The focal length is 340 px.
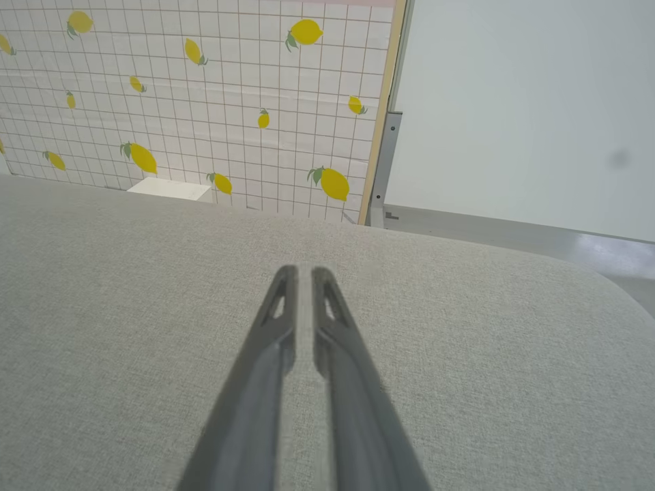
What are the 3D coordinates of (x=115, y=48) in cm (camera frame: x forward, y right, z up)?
(80.5, -54.4, 51.1)

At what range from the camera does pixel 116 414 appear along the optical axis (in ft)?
0.688

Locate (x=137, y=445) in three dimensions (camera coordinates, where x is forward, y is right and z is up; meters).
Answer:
(0.198, -0.117, -0.125)

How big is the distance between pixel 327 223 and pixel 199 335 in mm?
235

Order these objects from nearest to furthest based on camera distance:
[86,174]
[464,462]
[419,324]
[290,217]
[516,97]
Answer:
[464,462]
[419,324]
[290,217]
[516,97]
[86,174]

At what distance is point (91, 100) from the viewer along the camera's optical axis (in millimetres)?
889

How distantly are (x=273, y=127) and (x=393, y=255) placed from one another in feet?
1.999

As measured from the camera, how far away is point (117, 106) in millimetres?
892

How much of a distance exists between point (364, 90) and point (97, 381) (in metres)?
0.781

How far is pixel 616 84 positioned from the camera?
0.881 m

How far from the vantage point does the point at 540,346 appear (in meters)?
0.310

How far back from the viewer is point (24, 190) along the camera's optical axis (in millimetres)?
450

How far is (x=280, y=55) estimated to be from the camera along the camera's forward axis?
78.2 cm

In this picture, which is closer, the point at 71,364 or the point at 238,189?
the point at 71,364

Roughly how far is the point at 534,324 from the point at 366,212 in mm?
663

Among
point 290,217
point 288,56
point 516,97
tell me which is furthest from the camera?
point 516,97

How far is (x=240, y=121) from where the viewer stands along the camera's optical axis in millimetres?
876

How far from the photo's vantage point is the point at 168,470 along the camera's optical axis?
0.190 m

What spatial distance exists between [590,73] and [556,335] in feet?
2.846

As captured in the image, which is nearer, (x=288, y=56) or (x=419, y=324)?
(x=419, y=324)

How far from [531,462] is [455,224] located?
99.1 centimetres

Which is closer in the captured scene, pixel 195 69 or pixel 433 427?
pixel 433 427

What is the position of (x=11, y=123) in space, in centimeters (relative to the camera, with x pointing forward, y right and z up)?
(96.3, -101.6, 39.4)
